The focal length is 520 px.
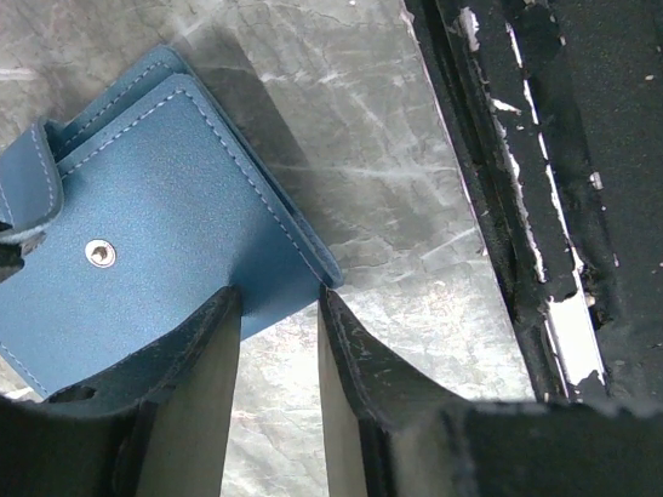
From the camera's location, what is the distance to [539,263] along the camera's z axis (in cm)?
14.9

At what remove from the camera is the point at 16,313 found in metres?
0.15

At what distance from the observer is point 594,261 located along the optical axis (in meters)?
0.15

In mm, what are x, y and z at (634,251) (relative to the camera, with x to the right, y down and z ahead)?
(81, 1, 145)

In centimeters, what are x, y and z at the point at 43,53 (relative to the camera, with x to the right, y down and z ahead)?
(-8.2, -5.6, 14.3)

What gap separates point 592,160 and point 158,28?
119 mm

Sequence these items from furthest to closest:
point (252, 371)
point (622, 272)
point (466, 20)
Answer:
point (252, 371) → point (622, 272) → point (466, 20)

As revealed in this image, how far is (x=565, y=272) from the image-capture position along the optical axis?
0.15 m

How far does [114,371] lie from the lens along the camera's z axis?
85 millimetres

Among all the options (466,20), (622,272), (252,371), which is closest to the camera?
(466,20)

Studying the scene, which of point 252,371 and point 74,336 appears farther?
point 252,371

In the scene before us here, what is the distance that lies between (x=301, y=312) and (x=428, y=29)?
8.9 centimetres

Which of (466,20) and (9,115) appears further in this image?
(9,115)

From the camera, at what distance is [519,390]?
0.17 metres

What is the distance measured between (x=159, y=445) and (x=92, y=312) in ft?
0.34

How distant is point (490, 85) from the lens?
0.13m

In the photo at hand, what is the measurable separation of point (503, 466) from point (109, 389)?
6.1cm

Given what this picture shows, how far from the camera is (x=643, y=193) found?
0.14m

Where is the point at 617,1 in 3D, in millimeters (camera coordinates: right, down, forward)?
(65, -56, 121)

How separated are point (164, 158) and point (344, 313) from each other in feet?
0.20

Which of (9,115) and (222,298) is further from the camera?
(9,115)

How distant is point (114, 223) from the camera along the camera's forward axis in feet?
0.46

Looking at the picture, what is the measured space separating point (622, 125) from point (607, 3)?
29 millimetres
